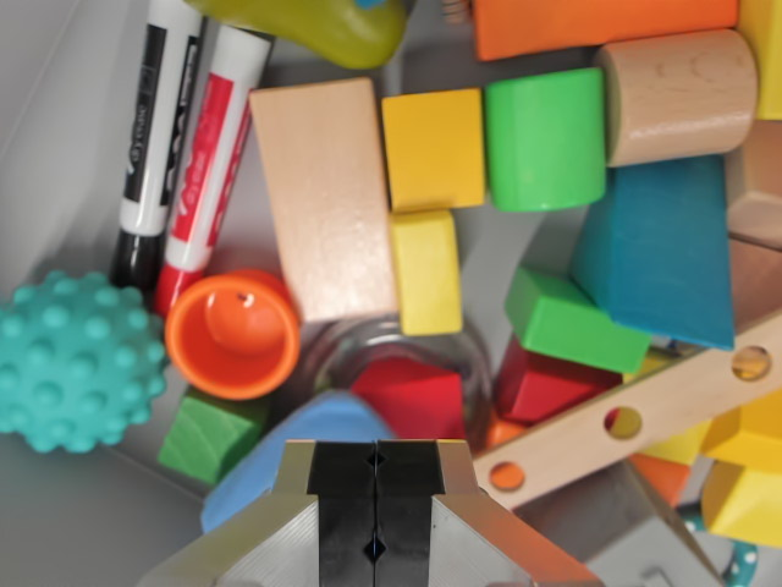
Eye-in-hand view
which is tinier in reality, the yellow cube seen at (433, 129) or the black cap seen at (137, 259)?
A: the yellow cube
B: the black cap
Answer: B
Please state how far the black cap seen at (137, 259) has to travel left/right, up/down and forward/back, in directions relative to the camera, to get to the orange block seen at (511, 27).
A: 0.144 metres to the left, then 0.079 metres down, then 0.032 metres back
B: 0.144 metres to the left, then 0.079 metres up, then 0.032 metres back
C: 0.144 metres to the right, then 0.079 metres up, then 0.032 metres back
D: 0.144 metres to the right, then 0.079 metres down, then 0.032 metres back
Answer: C
Pretend the robot grabs the black cap seen at (137, 259) and brings it to the yellow cube seen at (433, 129). Does the gripper carry it left or right in the frame?
A: right
B: left
Answer: A
For reaching the orange block seen at (511, 27), does the yellow cube seen at (433, 129) go up or down in the picture?
A: up
B: down
Answer: A
